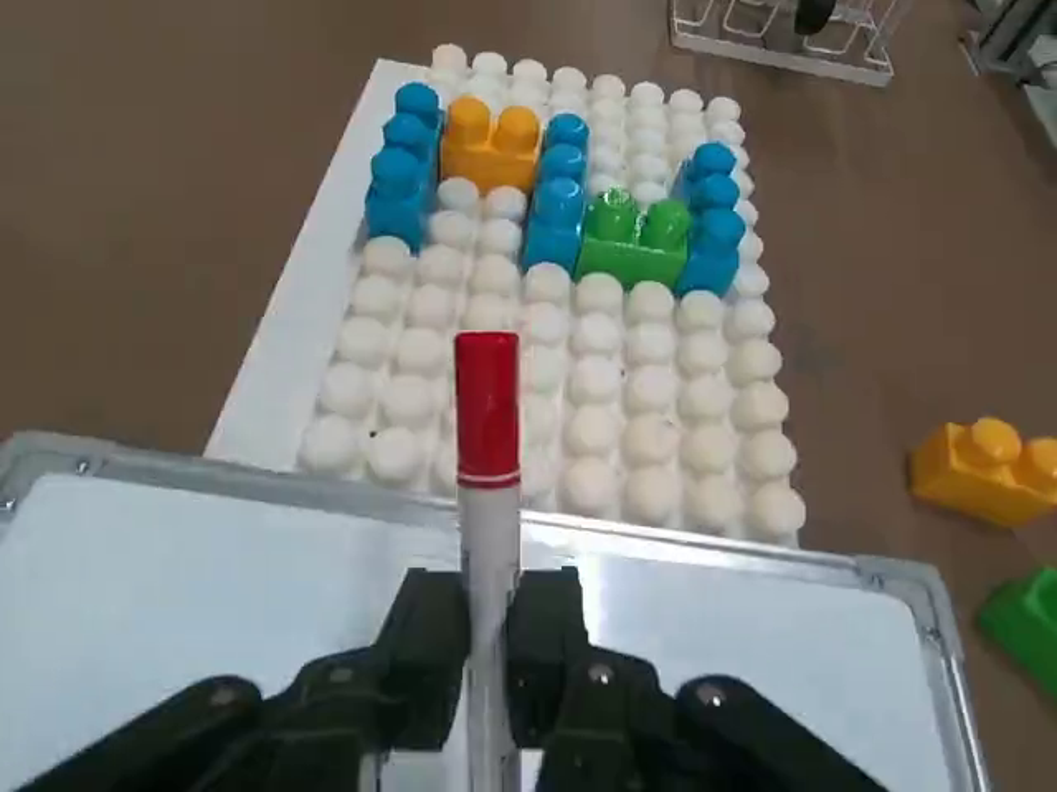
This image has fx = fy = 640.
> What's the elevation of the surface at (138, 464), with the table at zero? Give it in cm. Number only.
2.2
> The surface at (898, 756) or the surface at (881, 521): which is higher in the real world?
surface at (898, 756)
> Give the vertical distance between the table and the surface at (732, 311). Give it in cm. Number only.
3.1
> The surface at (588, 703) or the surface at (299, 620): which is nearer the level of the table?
surface at (299, 620)
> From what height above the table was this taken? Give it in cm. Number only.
30.1
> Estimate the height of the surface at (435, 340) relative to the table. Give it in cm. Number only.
3.1
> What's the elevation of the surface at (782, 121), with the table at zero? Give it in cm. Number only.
0.0
